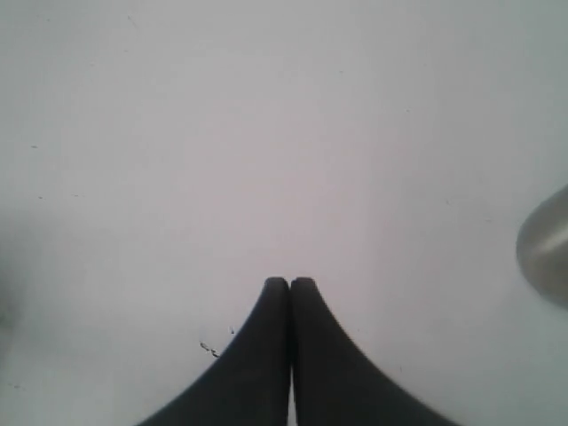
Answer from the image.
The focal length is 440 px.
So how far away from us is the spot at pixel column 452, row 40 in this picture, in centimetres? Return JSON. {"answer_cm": 42.1}
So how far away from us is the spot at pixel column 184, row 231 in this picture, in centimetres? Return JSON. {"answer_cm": 31.1}
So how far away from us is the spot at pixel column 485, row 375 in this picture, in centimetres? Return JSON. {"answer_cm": 26.4}
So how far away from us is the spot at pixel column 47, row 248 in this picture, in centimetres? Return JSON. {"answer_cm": 30.3}
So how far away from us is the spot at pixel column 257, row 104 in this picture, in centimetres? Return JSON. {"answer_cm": 37.4}
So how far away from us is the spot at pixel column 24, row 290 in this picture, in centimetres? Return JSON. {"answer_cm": 28.7}
